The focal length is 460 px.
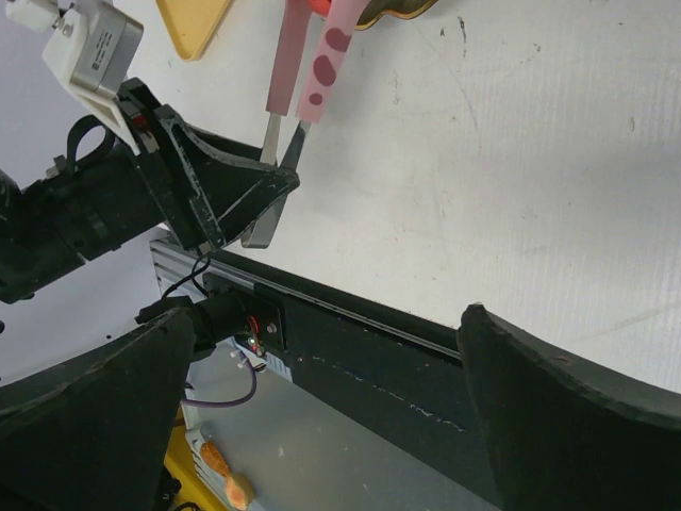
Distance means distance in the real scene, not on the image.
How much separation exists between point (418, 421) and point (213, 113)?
0.442 m

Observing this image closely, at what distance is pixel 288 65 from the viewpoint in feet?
1.179

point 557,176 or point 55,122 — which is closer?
point 557,176

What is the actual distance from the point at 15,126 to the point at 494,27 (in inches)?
27.62

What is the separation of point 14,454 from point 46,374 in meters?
0.028

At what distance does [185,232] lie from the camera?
0.980 feet

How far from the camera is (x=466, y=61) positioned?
1.078 ft

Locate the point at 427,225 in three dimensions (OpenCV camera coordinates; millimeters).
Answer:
(73, -26, 391)

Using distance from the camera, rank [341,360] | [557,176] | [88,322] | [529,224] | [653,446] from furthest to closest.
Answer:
[88,322], [341,360], [529,224], [557,176], [653,446]

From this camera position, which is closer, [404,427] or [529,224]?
[529,224]

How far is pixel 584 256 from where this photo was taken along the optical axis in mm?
307

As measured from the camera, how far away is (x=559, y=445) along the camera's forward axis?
0.086 metres

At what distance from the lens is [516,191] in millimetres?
328

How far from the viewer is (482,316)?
0.430 feet

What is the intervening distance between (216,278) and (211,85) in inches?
11.10

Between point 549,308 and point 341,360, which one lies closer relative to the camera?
point 549,308

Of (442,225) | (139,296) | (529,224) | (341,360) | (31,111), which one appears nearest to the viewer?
(529,224)

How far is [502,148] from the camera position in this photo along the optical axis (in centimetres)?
32.6

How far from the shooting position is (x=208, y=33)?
0.532 metres

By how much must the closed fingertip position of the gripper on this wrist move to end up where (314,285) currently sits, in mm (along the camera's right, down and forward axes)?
(-26, 17, 392)

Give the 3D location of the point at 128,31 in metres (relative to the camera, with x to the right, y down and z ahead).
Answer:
(-0.110, -0.116, 0.234)

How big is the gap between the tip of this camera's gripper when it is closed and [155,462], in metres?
0.064

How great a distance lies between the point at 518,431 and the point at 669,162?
0.232 m

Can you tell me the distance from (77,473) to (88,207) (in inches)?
8.84

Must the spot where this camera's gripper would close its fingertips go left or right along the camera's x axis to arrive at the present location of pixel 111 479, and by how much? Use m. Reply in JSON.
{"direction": "left", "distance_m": 0.042}

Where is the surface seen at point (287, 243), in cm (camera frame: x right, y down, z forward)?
(-6.3, -1.4, 54.5)

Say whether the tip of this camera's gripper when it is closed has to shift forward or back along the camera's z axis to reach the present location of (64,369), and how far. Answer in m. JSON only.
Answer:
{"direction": "back", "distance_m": 0.059}
